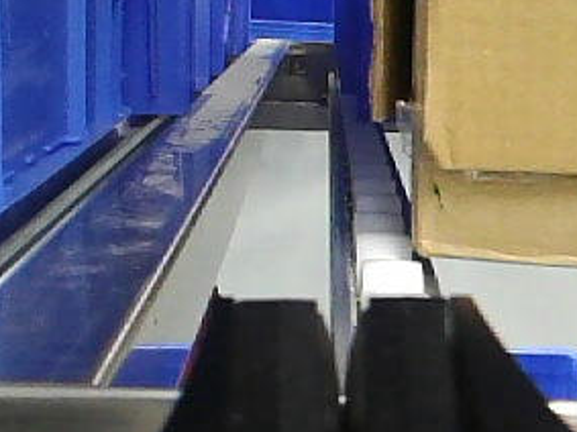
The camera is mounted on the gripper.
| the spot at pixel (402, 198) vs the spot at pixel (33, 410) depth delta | 27.2 cm. |
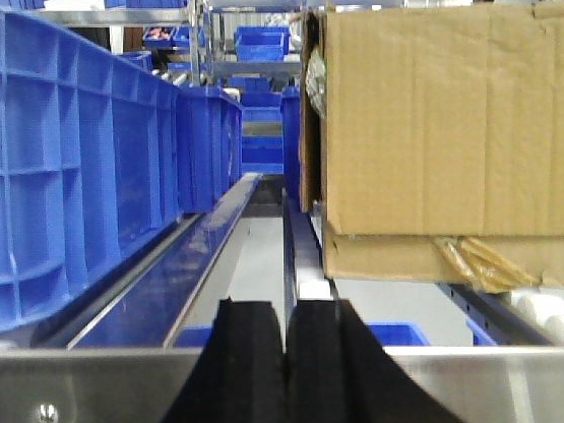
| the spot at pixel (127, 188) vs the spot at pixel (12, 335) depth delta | 16.8 cm. |
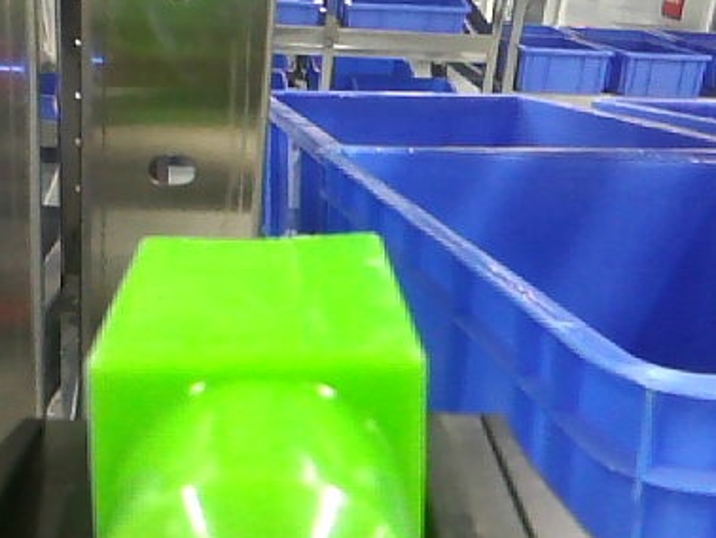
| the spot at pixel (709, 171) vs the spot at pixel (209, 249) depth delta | 57.2 cm. |
